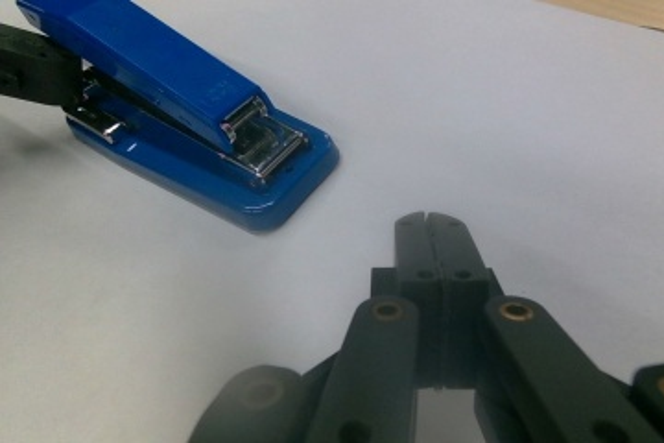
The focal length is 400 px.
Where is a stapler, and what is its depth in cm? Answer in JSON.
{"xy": [170, 113], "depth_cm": 14.6}
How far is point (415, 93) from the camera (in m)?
0.19
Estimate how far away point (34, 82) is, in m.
0.16
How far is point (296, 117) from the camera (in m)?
0.17
